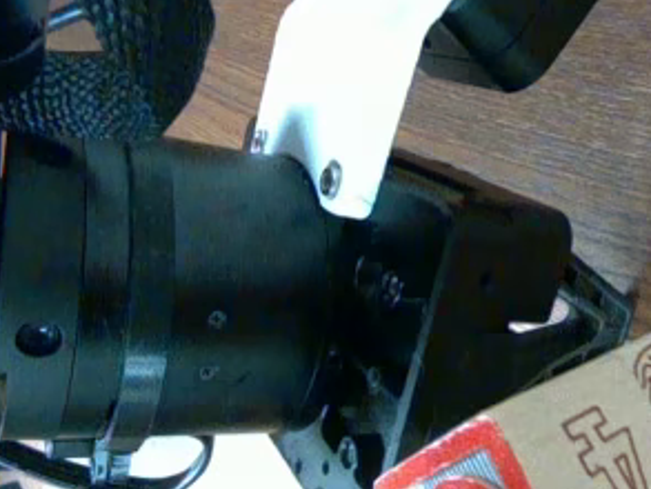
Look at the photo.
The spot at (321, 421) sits 14cm from the camera.
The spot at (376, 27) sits 13cm from the camera.
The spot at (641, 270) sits 20cm from the camera.
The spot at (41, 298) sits 11cm from the camera.
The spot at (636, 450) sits 10cm from the camera.
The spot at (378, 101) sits 12cm from the camera.
